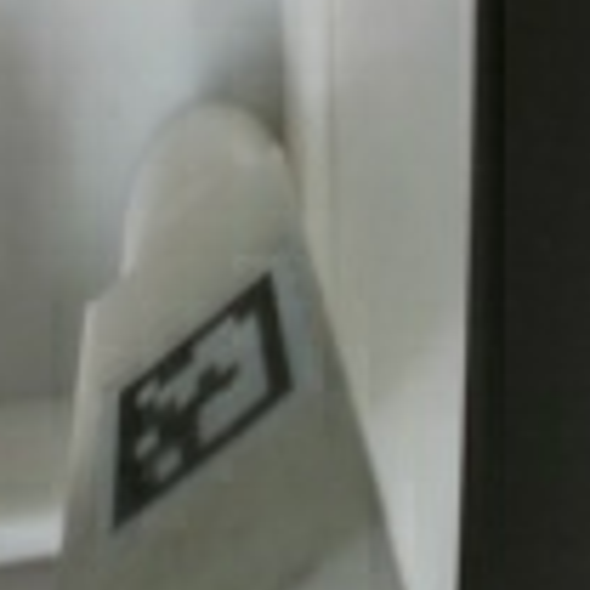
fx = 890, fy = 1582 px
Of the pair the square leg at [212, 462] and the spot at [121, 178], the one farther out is the spot at [121, 178].
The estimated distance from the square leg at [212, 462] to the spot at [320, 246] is five centimetres.
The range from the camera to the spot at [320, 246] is thirteen centimetres.
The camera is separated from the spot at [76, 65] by fifteen centimetres.
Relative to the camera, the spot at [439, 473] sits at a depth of fourteen centimetres.
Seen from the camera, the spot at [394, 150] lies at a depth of thirteen centimetres.
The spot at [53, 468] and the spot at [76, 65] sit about four centimetres from each other.
